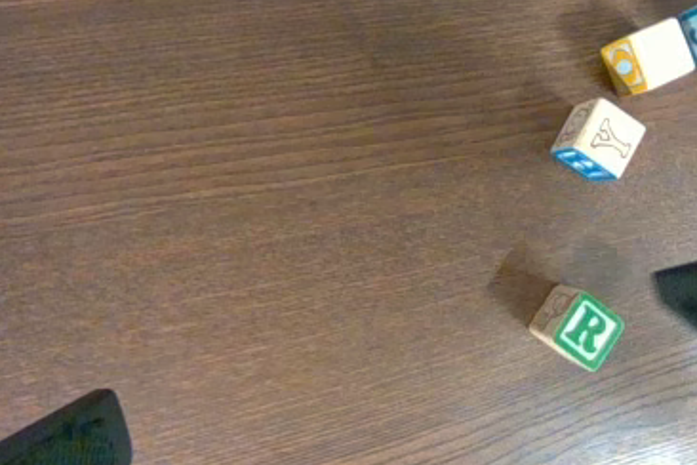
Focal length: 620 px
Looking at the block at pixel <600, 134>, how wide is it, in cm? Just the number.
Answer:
3.8
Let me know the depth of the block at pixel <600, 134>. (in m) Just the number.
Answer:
0.310
